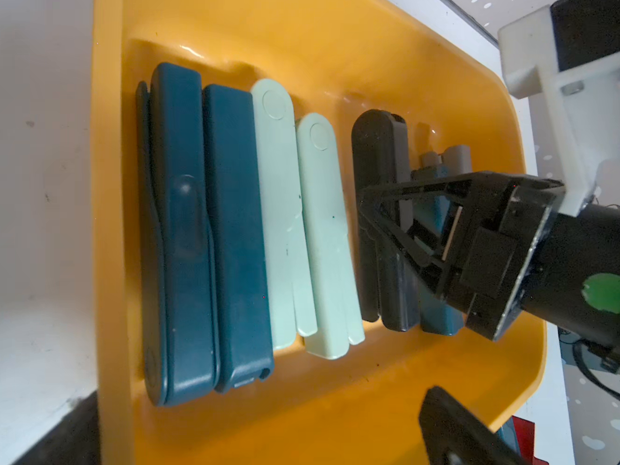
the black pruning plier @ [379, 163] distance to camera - 23 cm
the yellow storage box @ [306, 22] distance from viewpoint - 17 cm
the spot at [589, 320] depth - 15 cm
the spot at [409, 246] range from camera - 20 cm
